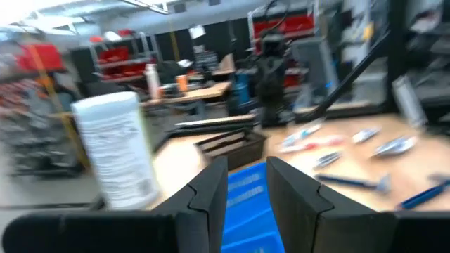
how far do the fingers have to go forward to get to the toothbrush handle at [433, 192]
A. 407 mm
B. 94 mm
C. 45 mm
D. 196 mm
D.
In which direction and by how much should the end effector translate sideways to align with the toothbrush handle at [433, 192]?
A. 305 mm left
B. 305 mm right
B.
